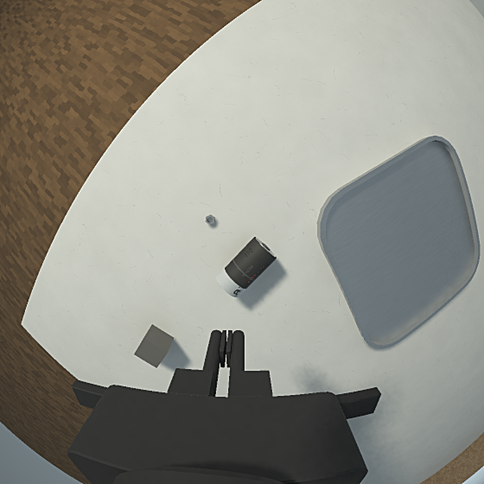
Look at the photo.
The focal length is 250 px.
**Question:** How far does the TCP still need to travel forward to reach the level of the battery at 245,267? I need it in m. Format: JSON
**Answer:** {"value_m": 0.109}

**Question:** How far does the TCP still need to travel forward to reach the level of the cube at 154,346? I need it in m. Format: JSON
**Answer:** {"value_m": 0.110}

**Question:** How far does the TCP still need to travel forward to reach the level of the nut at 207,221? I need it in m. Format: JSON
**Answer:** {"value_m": 0.134}

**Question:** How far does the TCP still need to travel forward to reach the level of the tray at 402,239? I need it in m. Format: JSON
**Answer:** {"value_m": 0.140}

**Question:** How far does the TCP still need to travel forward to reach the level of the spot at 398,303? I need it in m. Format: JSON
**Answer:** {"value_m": 0.144}

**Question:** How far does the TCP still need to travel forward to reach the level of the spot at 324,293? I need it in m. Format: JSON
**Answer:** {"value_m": 0.144}

